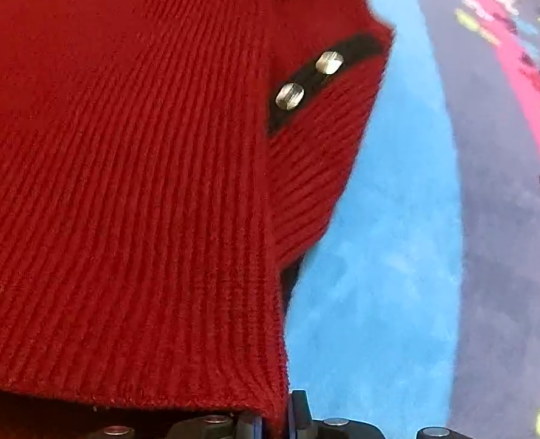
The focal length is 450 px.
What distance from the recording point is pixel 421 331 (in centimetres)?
23.2

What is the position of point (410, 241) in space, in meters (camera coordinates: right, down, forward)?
(0.083, 0.011, 0.262)

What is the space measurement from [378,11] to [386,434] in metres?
0.42

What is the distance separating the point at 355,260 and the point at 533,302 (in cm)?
14.3

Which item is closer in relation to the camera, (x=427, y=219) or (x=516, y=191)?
(x=427, y=219)

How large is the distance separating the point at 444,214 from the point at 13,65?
27.5 cm

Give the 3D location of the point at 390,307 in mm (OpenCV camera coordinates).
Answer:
(65, 46, 233)

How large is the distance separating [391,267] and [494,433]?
0.11m

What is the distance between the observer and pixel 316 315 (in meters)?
0.22

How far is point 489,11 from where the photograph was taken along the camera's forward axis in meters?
0.66

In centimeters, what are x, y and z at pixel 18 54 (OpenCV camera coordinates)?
(-13.8, -9.7, 21.4)

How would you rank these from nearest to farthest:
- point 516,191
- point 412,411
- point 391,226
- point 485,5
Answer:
1. point 412,411
2. point 391,226
3. point 516,191
4. point 485,5

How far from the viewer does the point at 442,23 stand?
1.664ft

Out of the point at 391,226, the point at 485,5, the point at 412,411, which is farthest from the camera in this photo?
the point at 485,5

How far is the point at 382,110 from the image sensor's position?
0.33 m

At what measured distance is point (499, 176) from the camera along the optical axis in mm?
338

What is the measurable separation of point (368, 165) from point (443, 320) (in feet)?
0.35

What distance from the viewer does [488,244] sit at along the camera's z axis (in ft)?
0.94

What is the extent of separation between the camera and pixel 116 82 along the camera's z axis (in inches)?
8.25

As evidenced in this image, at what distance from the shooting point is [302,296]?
0.22 m

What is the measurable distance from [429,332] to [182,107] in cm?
17.2

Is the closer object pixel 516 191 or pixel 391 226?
pixel 391 226
